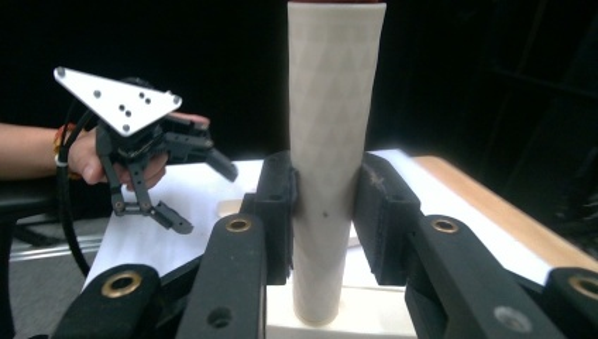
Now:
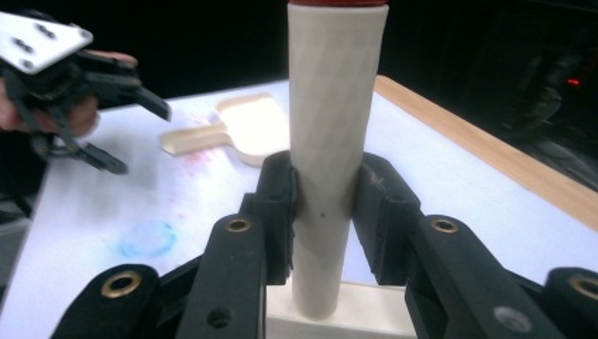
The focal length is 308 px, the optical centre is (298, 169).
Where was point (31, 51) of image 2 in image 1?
[129, 115]
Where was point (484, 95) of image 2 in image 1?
[535, 180]
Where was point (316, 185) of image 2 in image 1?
moved
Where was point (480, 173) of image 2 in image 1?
hidden
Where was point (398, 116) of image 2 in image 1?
[460, 205]
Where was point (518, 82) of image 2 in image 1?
[574, 171]
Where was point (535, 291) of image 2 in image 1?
on the gripper
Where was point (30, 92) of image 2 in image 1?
[117, 149]
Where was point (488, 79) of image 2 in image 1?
[540, 164]
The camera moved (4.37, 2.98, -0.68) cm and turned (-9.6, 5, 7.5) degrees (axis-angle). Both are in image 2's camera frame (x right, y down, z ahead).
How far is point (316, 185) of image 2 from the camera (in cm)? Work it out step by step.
Same point in image 1: it moved, so can't triangulate
Depth ≈ 9.2 cm
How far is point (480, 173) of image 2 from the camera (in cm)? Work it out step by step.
Same point in image 1: hidden, so can't triangulate
Depth ≈ 36.4 cm
